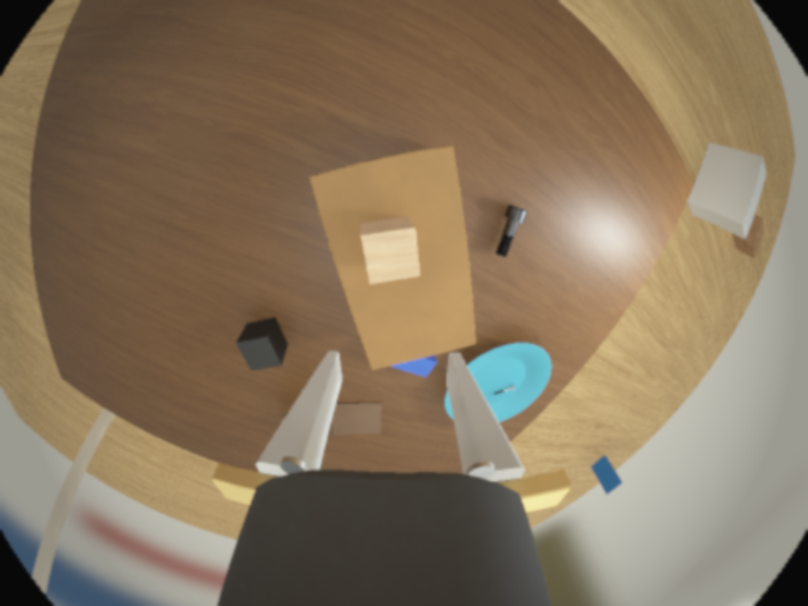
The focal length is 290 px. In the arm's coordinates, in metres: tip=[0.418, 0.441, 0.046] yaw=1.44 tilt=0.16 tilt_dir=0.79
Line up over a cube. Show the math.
Cube: pixel (390, 250)
Where the gripper would land: (376, 256)
Offset right in the picture ≈ 0.011 m
Offset up in the picture ≈ 0.004 m
Picture right, in the arm's axes = (cos(yaw), sin(yaw)) = (cos(1.44), sin(1.44)) = (0.130, 0.991)
Picture up, in the arm's axes = (-sin(yaw), cos(yaw)) = (-0.991, 0.130)
Move = offset right · picture right + offset up · picture up = 0.011 · (0.130, 0.991) + 0.004 · (-0.991, 0.130) = (-0.003, 0.011) m
New position = tip + move = (0.418, 0.441) + (-0.003, 0.011) = (0.415, 0.452) m
Distance to move = √((-0.003)² + 0.011²) = 0.011 m
Lined up already (within 0.02 m)? 0.011 < 0.02, so yes
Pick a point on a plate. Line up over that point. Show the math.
Plate: pixel (507, 373)
Where the gripper would land: (376, 256)
Offset right in the picture ≈ 0.214 m
Offset up in the picture ≈ -0.250 m
Picture right, in the arm's axes = (cos(yaw), sin(yaw)) = (cos(1.44), sin(1.44)) = (0.130, 0.991)
Picture up, in the arm's axes = (-sin(yaw), cos(yaw)) = (-0.991, 0.130)
Move = offset right · picture right + offset up · picture up = 0.214 · (0.130, 0.991) + (-0.250) · (-0.991, 0.130) = (0.276, 0.180) m
New position = tip + move = (0.418, 0.441) + (0.276, 0.180) = (0.694, 0.621) m
Distance to move = √(0.276² + 0.180²) = 0.330 m
Lined up already (within 0.02 m)? 0.330 ≥ 0.02, so no
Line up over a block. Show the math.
Block: pixel (262, 344)
Where the gripper would land: (376, 256)
Offset right in the picture ≈ -0.139 m
Offset up in the picture ≈ -0.126 m
Picture right, in the arm's axes = (cos(yaw), sin(yaw)) = (cos(1.44), sin(1.44)) = (0.130, 0.991)
Picture up, in the arm's axes = (-sin(yaw), cos(yaw)) = (-0.991, 0.130)
Move = offset right · picture right + offset up · picture up = -0.139 · (0.130, 0.991) + (-0.126) · (-0.991, 0.130) = (0.107, -0.154) m
New position = tip + move = (0.418, 0.441) + (0.107, -0.154) = (0.525, 0.287) m
Distance to move = √(0.107² + (-0.154)²) = 0.188 m
Lined up already (within 0.02 m)? 0.188 ≥ 0.02, so no
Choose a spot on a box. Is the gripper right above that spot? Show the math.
Box: pixel (437, 218)
Where the gripper would land: (376, 256)
Offset right in the picture ≈ 0.055 m
Offset up in the picture ≈ 0.018 m
Picture right, in the arm's axes = (cos(yaw), sin(yaw)) = (cos(1.44), sin(1.44)) = (0.130, 0.991)
Picture up, in the arm's axes = (-sin(yaw), cos(yaw)) = (-0.991, 0.130)
Move = offset right · picture right + offset up · picture up = 0.055 · (0.130, 0.991) + 0.018 · (-0.991, 0.130) = (-0.011, 0.057) m
New position = tip + move = (0.418, 0.441) + (-0.011, 0.057) = (0.407, 0.498) m
Distance to move = √((-0.011)² + 0.057²) = 0.058 m
Lined up (within 0.02 m)? 0.058 ≥ 0.02, so no
